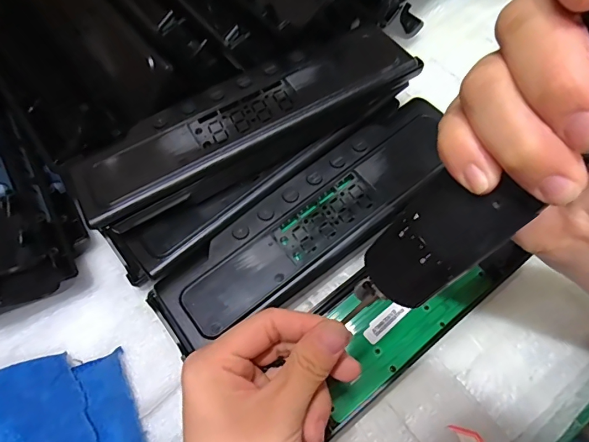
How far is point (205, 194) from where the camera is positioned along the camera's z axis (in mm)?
294

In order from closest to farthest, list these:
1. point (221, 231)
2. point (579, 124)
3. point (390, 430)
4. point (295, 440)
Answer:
1. point (579, 124)
2. point (295, 440)
3. point (390, 430)
4. point (221, 231)

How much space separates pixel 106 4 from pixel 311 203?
20.4 centimetres

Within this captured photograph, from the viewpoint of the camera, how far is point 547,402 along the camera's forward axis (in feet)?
0.87

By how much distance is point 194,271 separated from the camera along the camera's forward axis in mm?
280

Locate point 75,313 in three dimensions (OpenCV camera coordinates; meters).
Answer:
(-0.156, 0.066, 0.303)

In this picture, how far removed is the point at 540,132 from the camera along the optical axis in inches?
4.74

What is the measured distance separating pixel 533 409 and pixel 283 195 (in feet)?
0.69

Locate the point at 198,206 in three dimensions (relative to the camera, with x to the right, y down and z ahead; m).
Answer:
(-0.066, -0.010, 0.293)

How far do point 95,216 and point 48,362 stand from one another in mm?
106

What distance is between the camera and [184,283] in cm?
27.6

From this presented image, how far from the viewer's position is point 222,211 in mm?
295

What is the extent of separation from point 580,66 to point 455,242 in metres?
0.07

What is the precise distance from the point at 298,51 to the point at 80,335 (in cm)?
25.5

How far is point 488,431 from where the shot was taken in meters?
0.26

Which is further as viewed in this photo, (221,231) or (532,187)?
(221,231)

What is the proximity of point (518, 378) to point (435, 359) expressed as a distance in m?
0.05

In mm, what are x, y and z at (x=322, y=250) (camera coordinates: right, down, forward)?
(19, 19, 282)

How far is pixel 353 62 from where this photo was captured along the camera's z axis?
12.05 inches

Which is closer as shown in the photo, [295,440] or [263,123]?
[295,440]

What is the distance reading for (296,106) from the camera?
289mm

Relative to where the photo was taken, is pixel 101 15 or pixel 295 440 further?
pixel 101 15

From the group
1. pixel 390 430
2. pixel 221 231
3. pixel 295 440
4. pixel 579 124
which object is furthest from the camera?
pixel 221 231
